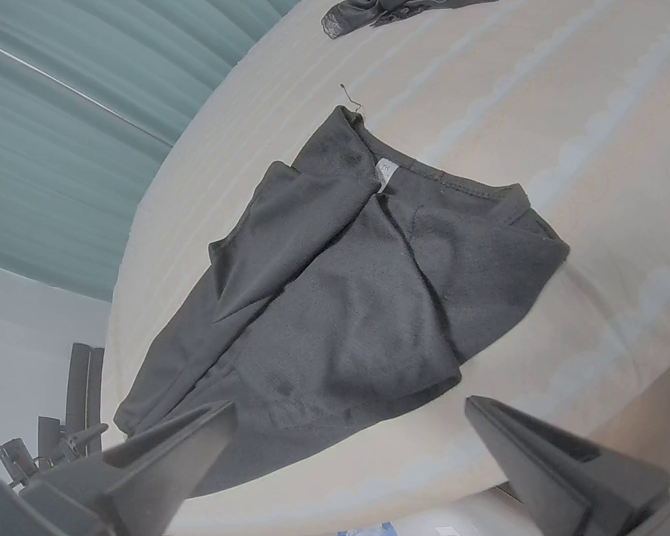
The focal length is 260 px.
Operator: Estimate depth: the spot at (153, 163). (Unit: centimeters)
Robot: Depth: 140.7 centimeters.
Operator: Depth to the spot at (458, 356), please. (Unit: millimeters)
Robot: Maybe 111 millimeters.
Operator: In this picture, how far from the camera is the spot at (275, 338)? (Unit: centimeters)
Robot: That's 18.0 centimeters.
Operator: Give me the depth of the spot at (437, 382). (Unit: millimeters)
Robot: That's 111 millimeters.
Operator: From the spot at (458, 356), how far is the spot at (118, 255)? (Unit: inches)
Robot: Approximately 97.2 inches.
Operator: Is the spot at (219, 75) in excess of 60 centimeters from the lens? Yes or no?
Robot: Yes.
